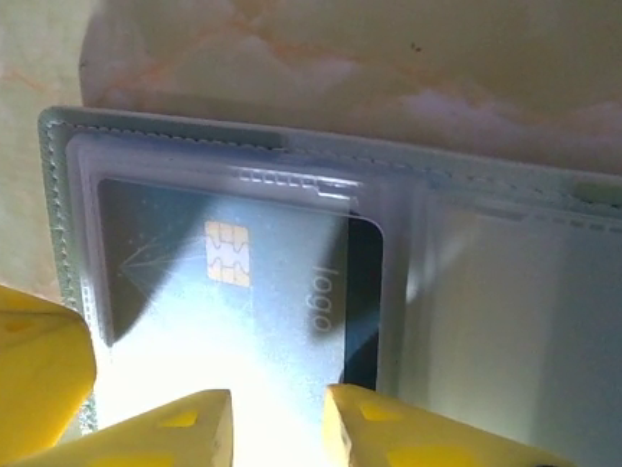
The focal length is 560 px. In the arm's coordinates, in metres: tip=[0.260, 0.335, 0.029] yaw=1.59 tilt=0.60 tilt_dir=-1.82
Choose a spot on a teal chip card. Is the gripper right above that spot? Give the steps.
Teal chip card: pixel (238, 280)
Spot straight below the gripper: (297, 397)
Offset right in the picture: about -0.010 m
Offset up in the picture: about 0.021 m
Picture right, in the arm's axes = (cos(yaw), sin(yaw)) = (cos(1.59), sin(1.59)) = (-0.019, 1.000)
Picture up, in the arm's axes = (-sin(yaw), cos(yaw)) = (-1.000, -0.019)
Move = offset right * picture right + offset up * picture up = -0.010 * (-0.019, 1.000) + 0.021 * (-1.000, -0.019) = (-0.021, -0.010) m
Target = tip + move = (0.260, 0.335) + (-0.021, -0.010) = (0.239, 0.325) m
Distance to move = sqrt((-0.021)^2 + (-0.010)^2) = 0.023 m
Lined up (within 0.02 m)? 0.023 >= 0.02, so no
